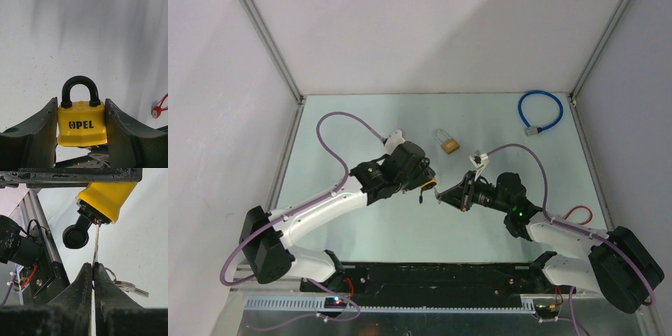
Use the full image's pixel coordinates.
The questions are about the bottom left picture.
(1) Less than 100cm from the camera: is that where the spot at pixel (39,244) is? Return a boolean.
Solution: True
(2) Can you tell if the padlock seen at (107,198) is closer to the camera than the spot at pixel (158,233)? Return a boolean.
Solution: True
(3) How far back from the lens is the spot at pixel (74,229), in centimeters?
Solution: 18.1
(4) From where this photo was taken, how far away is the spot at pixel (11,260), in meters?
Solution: 0.480
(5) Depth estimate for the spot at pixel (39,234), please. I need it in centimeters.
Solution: 54.2
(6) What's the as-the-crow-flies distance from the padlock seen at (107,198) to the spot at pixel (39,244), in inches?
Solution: 16.1
